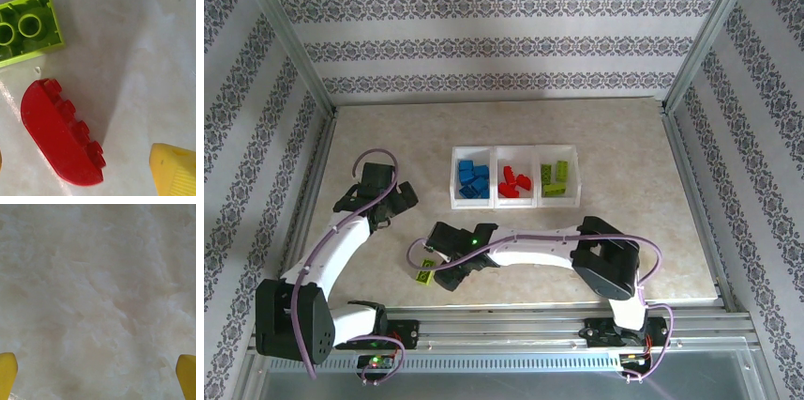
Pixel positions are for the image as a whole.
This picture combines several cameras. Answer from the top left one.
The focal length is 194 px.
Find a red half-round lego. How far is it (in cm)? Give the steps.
Pixel: (55, 132)
Edges: (29, 86), (95, 184)
Apparent size = √((95 − 29)² + (184 − 86)²) = 118 px
True size ≈ 6.2 cm
Distance = focal length × true size ÷ apparent size = 194 × 6.2 ÷ 118 = 10.2 cm
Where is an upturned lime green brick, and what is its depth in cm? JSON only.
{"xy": [3, 34], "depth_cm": 11.6}
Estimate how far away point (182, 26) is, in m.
0.124
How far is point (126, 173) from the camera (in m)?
0.132
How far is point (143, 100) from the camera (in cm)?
12.8
